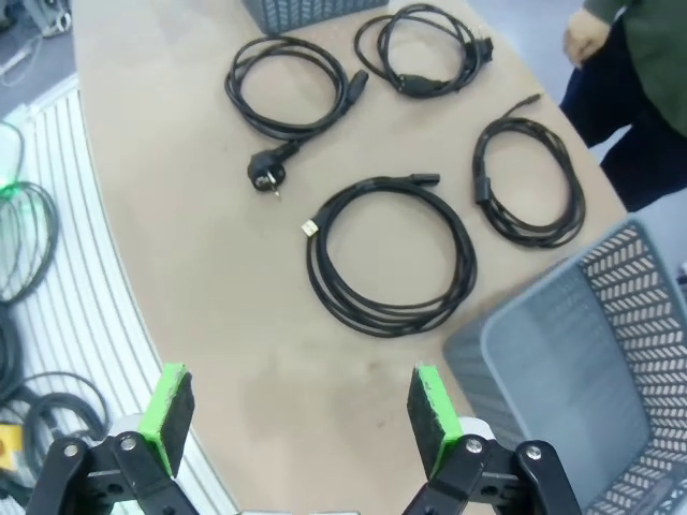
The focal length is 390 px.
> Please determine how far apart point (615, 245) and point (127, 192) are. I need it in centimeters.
I get 54.2 cm.
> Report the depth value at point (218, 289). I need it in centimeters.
The depth is 38.4 cm.
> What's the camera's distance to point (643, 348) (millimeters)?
Roughly 346 mm from the viewpoint.
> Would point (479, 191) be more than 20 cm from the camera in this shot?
yes
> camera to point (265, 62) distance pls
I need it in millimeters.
Around 451 mm.
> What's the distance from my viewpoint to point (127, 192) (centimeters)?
That's 40.2 cm.
